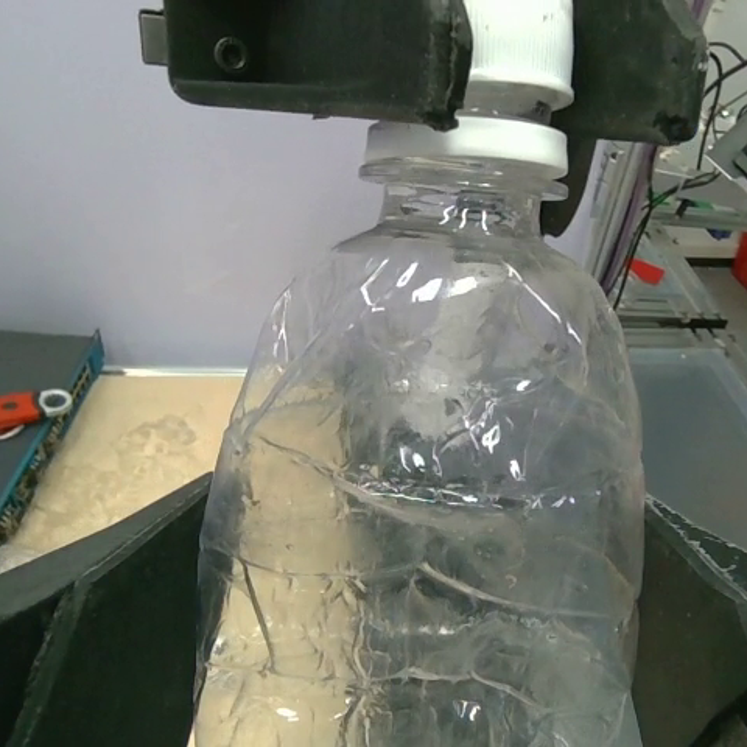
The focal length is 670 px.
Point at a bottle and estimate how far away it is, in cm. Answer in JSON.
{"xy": [419, 568], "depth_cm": 9.8}
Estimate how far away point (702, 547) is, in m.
0.099
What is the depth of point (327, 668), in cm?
10.0
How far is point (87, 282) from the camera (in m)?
0.790
